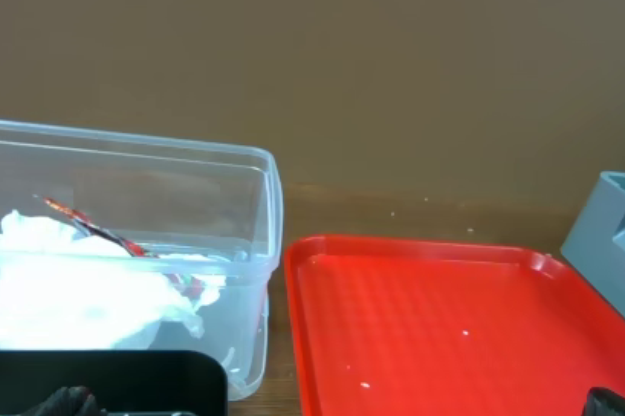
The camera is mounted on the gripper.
Locate the black tray and estimate the distance from the camera (meters). Format: JSON
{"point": [35, 383], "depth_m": 0.270}

